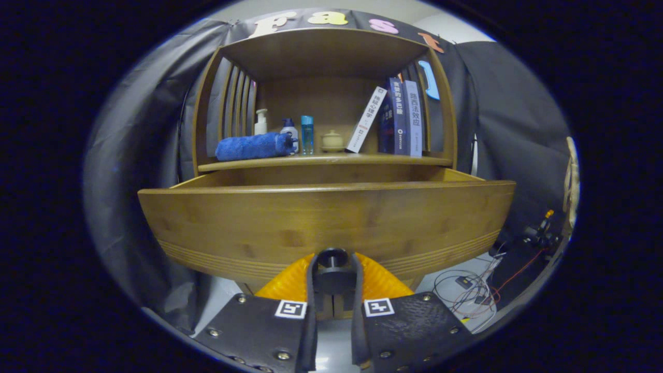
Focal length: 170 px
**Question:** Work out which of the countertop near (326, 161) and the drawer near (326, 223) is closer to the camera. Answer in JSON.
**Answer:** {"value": "drawer"}

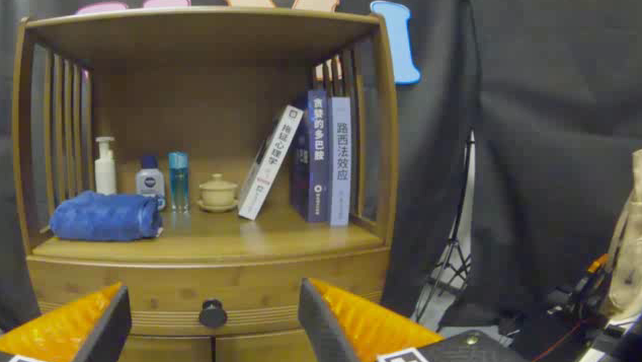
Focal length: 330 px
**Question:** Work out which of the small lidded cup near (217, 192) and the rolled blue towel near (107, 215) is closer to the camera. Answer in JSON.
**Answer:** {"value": "rolled blue towel"}

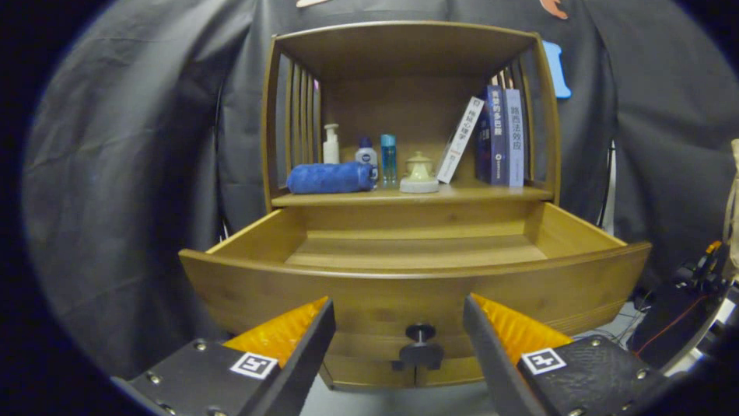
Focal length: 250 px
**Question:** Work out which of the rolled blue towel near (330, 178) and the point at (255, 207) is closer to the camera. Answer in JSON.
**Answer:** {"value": "rolled blue towel near (330, 178)"}

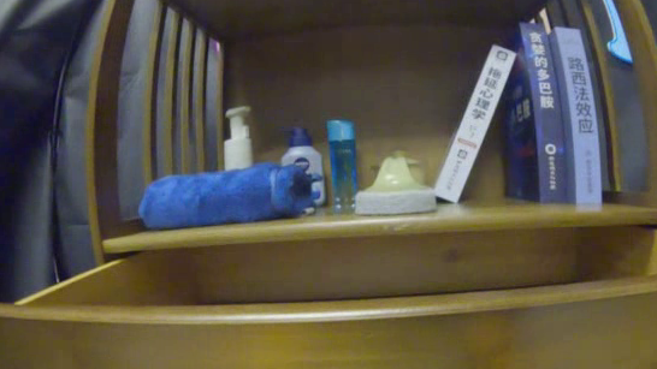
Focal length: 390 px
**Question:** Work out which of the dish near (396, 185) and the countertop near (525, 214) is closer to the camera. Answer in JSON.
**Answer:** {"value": "countertop"}

